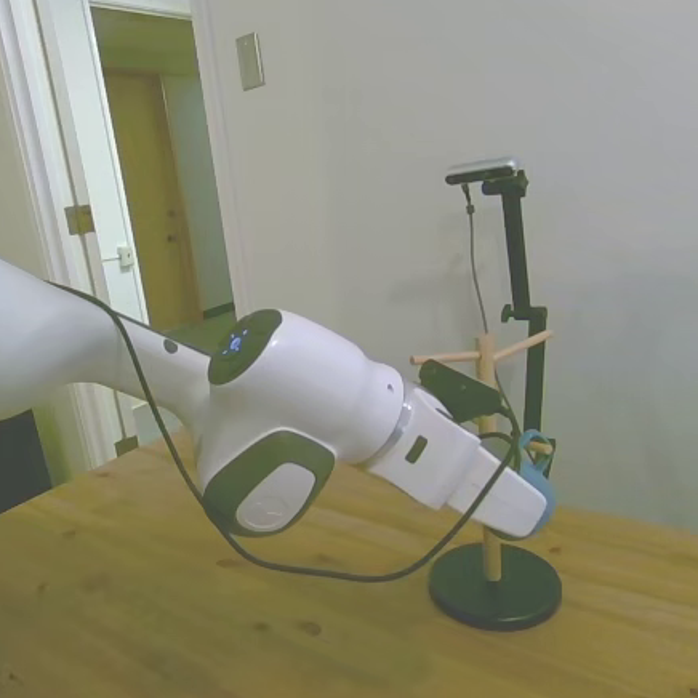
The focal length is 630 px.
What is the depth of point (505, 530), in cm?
46.4
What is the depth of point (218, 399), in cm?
45.8
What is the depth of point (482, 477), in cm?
45.5
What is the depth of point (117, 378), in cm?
51.7
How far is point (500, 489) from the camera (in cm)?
45.6
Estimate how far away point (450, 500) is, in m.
0.461
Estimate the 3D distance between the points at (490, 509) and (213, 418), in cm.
21.4
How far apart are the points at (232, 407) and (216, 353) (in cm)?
4.7
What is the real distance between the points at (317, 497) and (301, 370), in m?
0.098
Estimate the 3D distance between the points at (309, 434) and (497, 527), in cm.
15.4
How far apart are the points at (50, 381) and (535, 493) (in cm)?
35.5
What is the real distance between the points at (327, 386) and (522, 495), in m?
0.166
